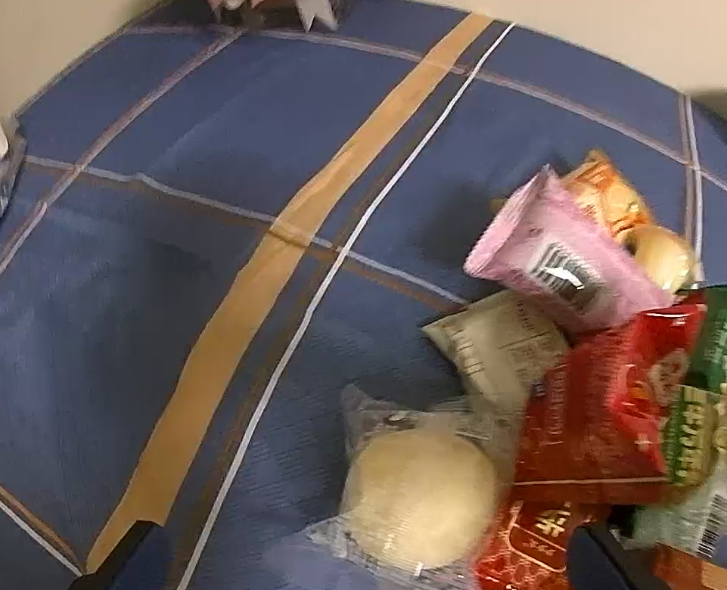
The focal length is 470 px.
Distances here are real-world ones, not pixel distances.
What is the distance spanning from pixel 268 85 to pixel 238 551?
0.331 metres

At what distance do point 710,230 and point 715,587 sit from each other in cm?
25.1

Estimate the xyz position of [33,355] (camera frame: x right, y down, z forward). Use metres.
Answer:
(-0.191, 0.025, 0.219)

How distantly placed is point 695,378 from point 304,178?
0.792ft

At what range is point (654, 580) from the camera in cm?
6.5

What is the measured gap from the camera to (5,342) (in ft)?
0.737

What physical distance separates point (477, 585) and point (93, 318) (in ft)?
0.777

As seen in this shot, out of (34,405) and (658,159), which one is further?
(658,159)

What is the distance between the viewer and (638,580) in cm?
6.6

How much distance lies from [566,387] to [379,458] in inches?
2.79

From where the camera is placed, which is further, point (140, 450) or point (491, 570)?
point (140, 450)

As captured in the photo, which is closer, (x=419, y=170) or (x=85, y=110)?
(x=419, y=170)

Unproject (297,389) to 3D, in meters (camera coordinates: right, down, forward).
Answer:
(-0.030, 0.043, 0.207)

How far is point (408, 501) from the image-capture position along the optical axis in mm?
146

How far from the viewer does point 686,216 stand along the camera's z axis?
27.5 cm

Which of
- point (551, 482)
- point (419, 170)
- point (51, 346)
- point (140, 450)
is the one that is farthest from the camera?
point (419, 170)

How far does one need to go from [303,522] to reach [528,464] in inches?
3.70

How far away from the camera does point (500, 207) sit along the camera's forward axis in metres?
0.268

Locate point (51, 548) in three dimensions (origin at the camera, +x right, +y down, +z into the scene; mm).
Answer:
(-154, 112, 162)

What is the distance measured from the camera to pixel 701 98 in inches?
14.86

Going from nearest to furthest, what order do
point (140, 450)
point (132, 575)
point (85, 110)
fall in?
point (132, 575) → point (140, 450) → point (85, 110)

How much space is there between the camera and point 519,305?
213 millimetres

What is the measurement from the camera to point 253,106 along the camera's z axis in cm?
33.0
